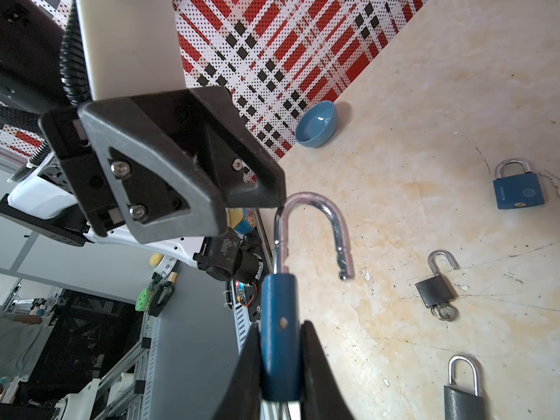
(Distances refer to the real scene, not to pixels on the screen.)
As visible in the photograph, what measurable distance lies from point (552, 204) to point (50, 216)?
646mm

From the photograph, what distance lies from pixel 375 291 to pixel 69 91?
378mm

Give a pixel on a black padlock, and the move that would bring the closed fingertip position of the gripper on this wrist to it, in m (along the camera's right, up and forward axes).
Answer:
(434, 289), offset (0.190, -0.041, 0.196)

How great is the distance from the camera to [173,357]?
2.017 ft

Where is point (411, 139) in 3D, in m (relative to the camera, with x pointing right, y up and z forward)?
(0.230, 0.116, 0.417)

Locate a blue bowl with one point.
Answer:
(317,123)

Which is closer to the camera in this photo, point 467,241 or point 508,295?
point 508,295

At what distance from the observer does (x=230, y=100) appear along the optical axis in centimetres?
12.4

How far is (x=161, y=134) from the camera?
0.094m

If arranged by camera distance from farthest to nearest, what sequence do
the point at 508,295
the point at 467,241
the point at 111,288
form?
1. the point at 111,288
2. the point at 467,241
3. the point at 508,295

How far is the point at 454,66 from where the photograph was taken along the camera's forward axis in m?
0.419

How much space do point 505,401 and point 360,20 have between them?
28.25 inches

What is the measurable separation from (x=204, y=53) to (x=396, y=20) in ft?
1.642

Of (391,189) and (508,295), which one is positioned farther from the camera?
(391,189)

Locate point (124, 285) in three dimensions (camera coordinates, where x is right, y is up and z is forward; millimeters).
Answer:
(-609, -276, 911)

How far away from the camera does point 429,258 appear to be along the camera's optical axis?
31.4 centimetres

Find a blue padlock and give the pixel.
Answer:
[279,360]

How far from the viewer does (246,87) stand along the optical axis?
0.605m

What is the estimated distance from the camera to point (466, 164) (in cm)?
33.7

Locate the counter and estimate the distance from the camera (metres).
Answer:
(445,91), 0.411 metres

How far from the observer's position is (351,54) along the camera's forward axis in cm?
63.2
